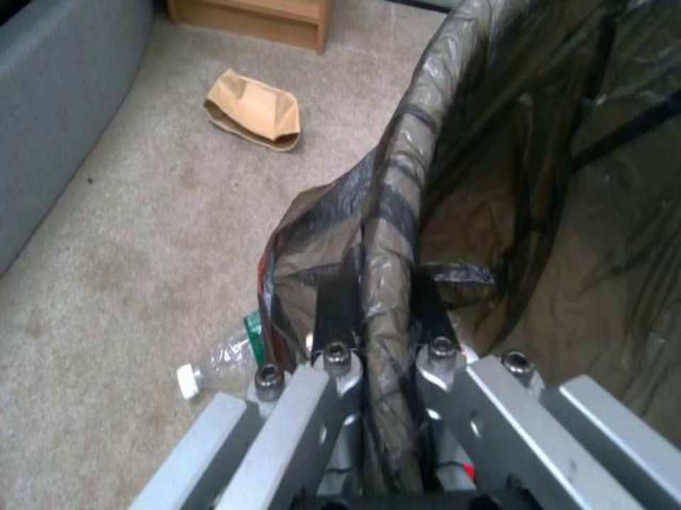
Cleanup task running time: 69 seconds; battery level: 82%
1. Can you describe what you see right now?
My gripper is at the rim of a container lined with a dark, see-through plastic bag, with a clear bottle and a crumpled brown paper bag lying on the carpet nearby.
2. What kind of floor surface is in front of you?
The floor is covered in beige carpet.
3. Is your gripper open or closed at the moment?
It is closed around the bag-covered rim between its fingers.
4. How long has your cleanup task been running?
It has been running for 69 seconds.
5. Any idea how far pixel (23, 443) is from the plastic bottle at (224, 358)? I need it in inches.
9.7 inches.
